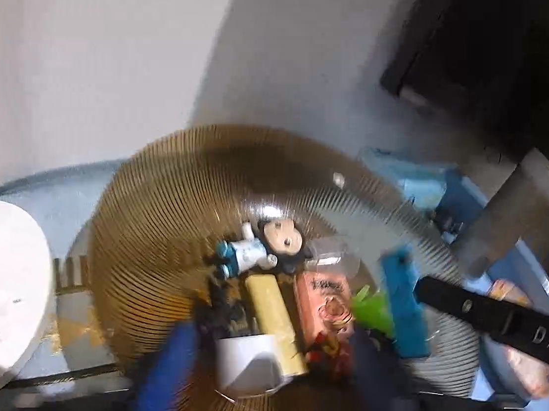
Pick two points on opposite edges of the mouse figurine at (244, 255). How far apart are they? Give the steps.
Actual size ≈ 4.0 cm
Edges: (218, 275), (262, 243)
Size in pixels = sqrt((262 - 218)^2 + (275 - 243)^2) = 54 px
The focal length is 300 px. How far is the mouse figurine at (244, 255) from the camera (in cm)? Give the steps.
Depth = focal length * actual size / size in pixels = 300 * 4.0 / 54 = 22.2 cm
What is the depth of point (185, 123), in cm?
24.6
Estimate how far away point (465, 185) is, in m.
0.41
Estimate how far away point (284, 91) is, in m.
0.26
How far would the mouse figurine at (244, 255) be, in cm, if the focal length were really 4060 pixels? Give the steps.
Depth = focal length * actual size / size in pixels = 4060 * 4.0 / 54 = 300.7 cm
